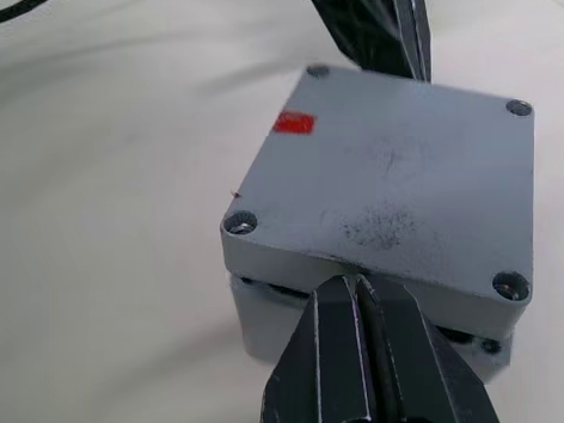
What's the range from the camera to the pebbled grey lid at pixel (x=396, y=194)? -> I'd estimate 4.2 inches.
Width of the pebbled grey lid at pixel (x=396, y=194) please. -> Close to 2.6 inches.
